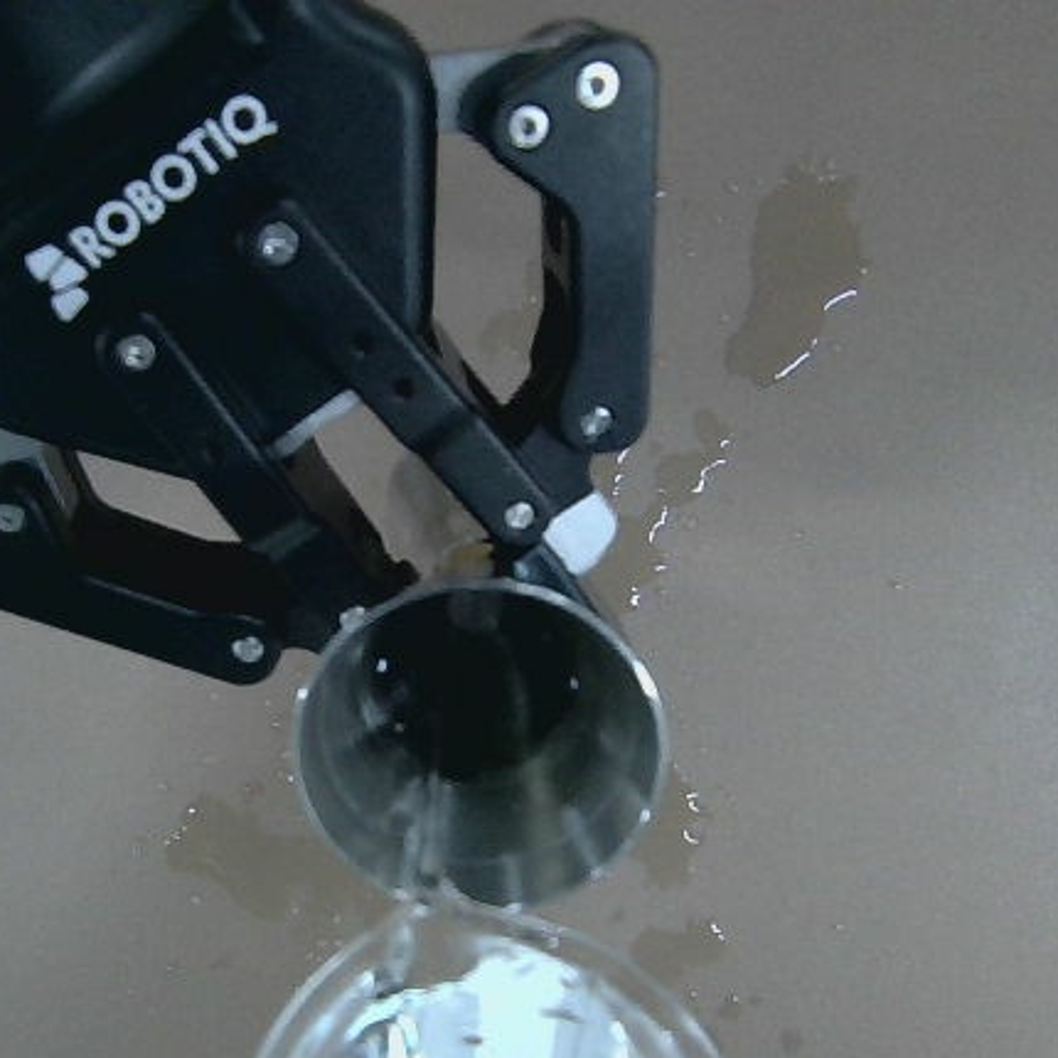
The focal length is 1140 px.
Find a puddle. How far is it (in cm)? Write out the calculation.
Location: (810, 264)
Endpoints: (781, 379), (827, 172)
Apparent size = sqrt((827 - 781)^2 + (379 - 172)^2) = 212 px
Real size: about 5.8 cm
Depth = focal length * real size / apparent size = 1140 * 5.8 / 212 = 31.2 cm
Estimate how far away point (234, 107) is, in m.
0.150
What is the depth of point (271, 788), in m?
0.378
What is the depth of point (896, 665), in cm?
34.8
